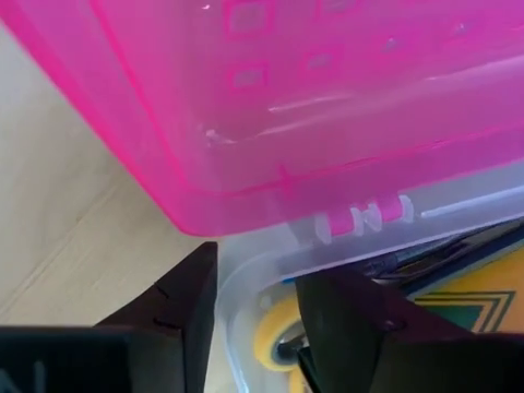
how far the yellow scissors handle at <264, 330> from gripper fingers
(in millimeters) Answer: 23
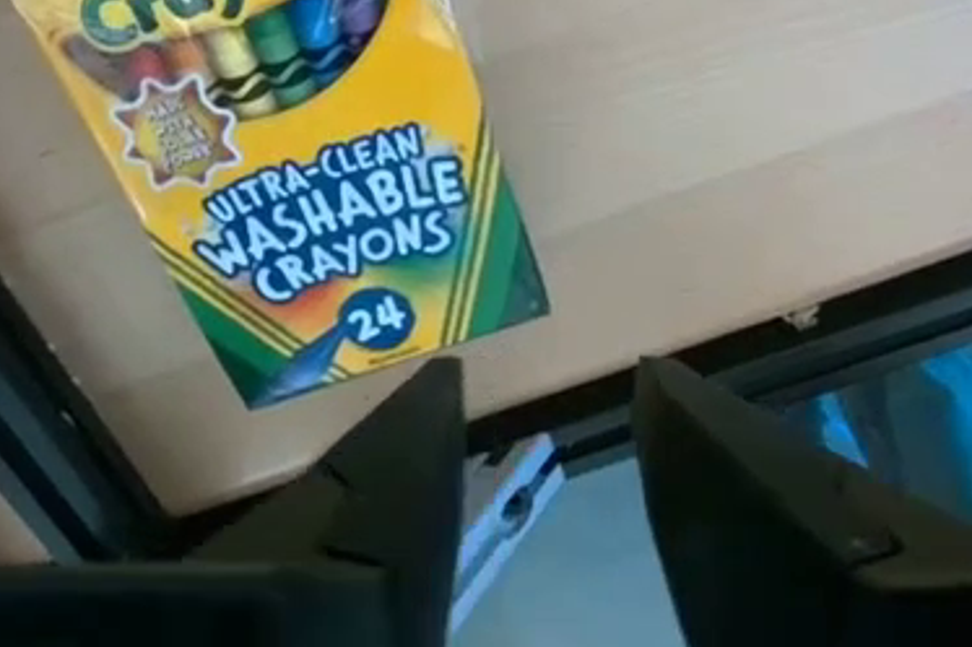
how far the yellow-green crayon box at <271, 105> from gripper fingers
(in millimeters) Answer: 78
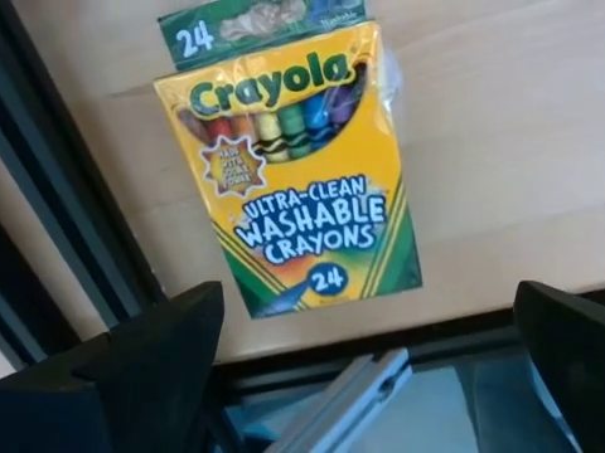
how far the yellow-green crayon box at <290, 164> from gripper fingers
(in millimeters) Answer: 54
